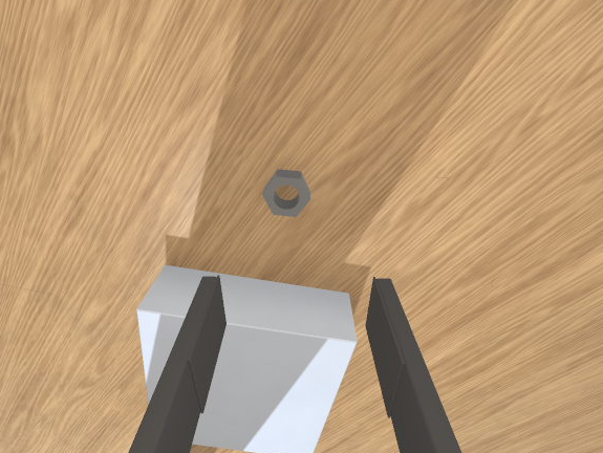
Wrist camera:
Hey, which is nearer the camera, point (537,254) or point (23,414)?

point (537,254)

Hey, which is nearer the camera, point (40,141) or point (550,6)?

point (550,6)

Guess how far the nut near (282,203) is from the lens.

20.2 centimetres

